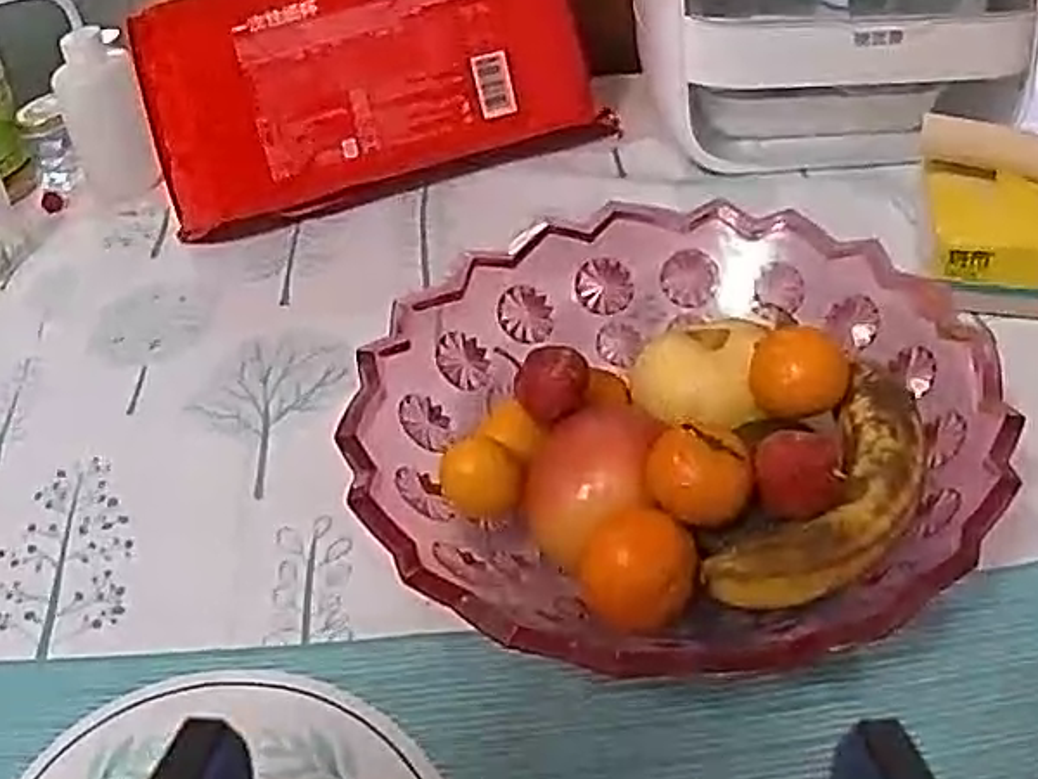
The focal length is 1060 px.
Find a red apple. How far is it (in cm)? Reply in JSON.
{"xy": [589, 463], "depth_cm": 40.9}
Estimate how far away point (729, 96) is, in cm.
62.6
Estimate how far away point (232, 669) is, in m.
0.429
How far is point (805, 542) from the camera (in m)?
0.375
